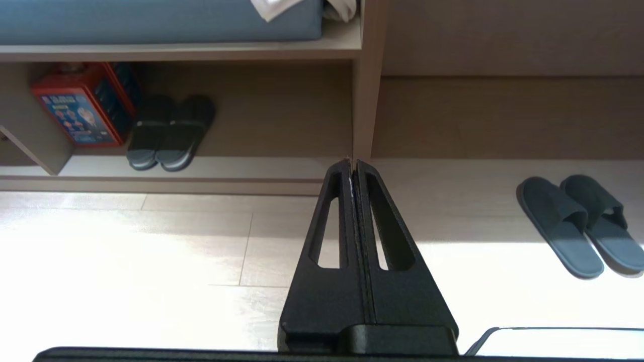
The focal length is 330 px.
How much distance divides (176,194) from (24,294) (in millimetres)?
394

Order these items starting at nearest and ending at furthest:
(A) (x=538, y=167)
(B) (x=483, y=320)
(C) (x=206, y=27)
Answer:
(C) (x=206, y=27) < (B) (x=483, y=320) < (A) (x=538, y=167)

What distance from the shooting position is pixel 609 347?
0.432 metres

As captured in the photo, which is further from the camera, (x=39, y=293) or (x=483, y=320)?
(x=39, y=293)

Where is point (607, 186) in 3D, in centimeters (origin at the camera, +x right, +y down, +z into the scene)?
(75.9, 1.0, 87.2)

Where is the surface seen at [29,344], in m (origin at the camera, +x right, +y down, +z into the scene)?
(-0.618, 0.339, 0.680)

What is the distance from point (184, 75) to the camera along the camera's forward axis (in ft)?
3.604

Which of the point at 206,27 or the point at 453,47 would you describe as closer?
the point at 206,27

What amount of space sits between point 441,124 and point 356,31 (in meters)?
0.556

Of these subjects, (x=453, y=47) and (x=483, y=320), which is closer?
(x=483, y=320)

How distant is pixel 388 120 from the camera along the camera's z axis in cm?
104.4

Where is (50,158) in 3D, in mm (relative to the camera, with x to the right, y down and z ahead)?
(-708, -64, 837)

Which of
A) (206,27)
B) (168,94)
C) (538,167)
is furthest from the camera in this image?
(168,94)

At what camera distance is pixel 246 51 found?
56.0 cm

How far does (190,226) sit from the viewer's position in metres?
0.843

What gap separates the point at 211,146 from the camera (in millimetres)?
911

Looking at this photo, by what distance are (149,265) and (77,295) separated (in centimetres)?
16.2

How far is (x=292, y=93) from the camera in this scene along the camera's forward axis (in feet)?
3.366

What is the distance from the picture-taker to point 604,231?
2.539 ft

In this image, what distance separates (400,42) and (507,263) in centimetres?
74.7

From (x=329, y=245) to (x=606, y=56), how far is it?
44.22 inches

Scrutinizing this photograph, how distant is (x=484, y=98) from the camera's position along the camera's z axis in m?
1.087

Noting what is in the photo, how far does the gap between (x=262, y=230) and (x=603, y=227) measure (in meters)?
0.827
